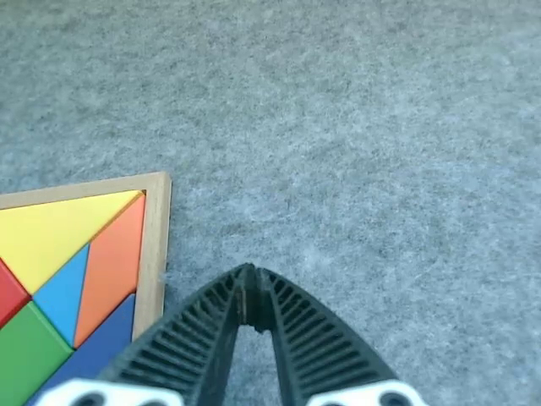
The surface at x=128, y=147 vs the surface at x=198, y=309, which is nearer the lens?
The surface at x=198, y=309
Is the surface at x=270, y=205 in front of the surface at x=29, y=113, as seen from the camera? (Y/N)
Y
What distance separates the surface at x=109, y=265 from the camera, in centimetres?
17.7 centimetres
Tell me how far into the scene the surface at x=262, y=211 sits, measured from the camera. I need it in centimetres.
18.9 centimetres
